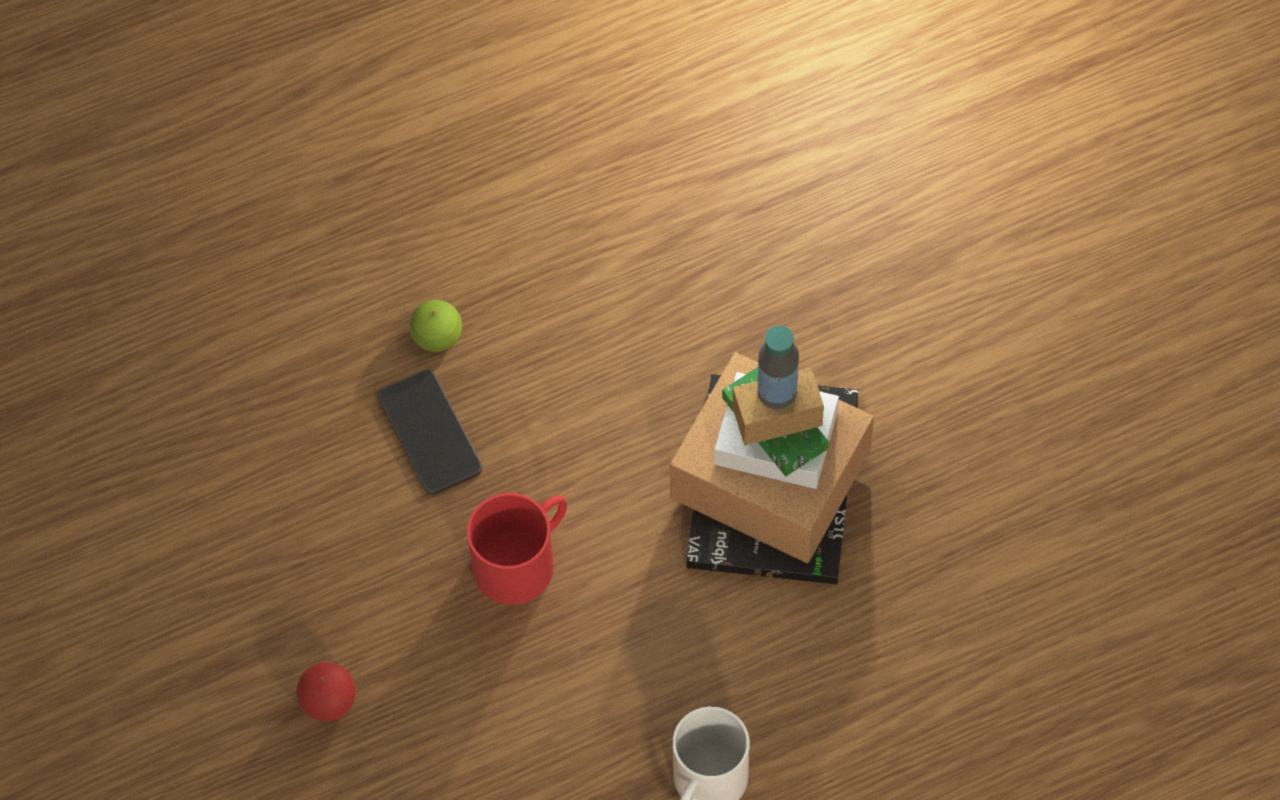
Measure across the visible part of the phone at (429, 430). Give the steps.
True span ≈ 7.1 cm
Endpoints: (402, 445), (457, 417)
Span in pixels = √((457 − 402)² + (445 − 417)²) = 62 px
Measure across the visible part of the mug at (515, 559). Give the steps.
True span ≈ 12.3 cm
Endpoints: (513, 604), (518, 494)
Span in pixels = √((518 − 513)² + (604 − 494)²) = 110 px
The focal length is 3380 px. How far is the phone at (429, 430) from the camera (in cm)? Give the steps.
Depth = focal length × true span / span in pixels = 3380 × 7.1 / 62 = 387.1 cm
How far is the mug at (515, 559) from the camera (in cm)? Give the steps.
Depth = focal length × true span / span in pixels = 3380 × 12.3 / 110 = 377.9 cm
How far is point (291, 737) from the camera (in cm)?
370.5
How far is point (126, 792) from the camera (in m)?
3.680
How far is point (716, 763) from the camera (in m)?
3.679
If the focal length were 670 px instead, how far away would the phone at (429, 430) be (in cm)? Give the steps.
Depth = focal length × true span / span in pixels = 670 × 7.1 / 62 = 76.7 cm
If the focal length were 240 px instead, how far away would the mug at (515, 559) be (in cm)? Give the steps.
Depth = focal length × true span / span in pixels = 240 × 12.3 / 110 = 26.8 cm
